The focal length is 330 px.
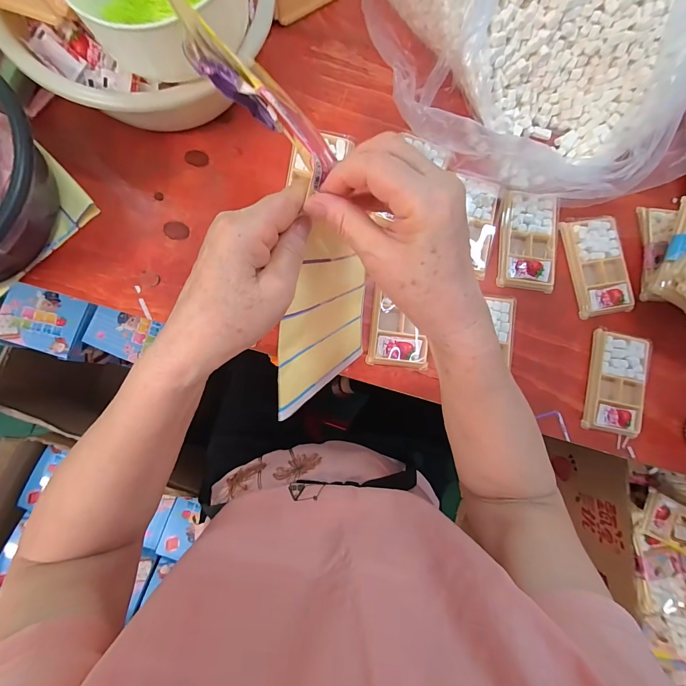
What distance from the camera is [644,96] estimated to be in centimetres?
43.8

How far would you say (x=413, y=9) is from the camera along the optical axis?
435 mm

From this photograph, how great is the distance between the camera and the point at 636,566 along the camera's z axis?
0.551 metres

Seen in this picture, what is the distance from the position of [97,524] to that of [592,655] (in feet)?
1.071

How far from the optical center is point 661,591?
0.550m

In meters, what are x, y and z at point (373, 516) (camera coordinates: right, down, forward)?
(0.030, 0.172, 0.330)

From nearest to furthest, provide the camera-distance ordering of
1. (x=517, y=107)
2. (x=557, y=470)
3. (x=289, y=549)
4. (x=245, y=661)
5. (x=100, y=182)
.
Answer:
(x=245, y=661) → (x=289, y=549) → (x=100, y=182) → (x=517, y=107) → (x=557, y=470)

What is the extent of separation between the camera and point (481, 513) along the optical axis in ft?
1.020

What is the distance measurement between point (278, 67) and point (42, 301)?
0.603 m

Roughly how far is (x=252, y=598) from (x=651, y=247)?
0.639 meters

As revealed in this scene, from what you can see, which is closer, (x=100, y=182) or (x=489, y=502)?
(x=489, y=502)

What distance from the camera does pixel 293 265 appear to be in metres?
0.213

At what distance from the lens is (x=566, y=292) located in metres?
0.465

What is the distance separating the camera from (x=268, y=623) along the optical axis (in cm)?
21.0

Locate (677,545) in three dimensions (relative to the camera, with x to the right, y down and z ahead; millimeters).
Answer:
(545, 329, 544)

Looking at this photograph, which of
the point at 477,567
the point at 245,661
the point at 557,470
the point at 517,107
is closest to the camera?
the point at 245,661

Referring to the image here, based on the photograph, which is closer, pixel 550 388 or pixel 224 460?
pixel 550 388

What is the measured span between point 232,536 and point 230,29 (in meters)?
0.464

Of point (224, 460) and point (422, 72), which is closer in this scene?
point (422, 72)

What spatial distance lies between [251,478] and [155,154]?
43.3 centimetres

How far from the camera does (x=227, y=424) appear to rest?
0.596 metres

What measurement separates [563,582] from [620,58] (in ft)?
1.996

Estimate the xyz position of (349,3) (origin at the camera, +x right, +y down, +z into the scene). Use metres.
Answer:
(0.010, -0.487, 0.479)
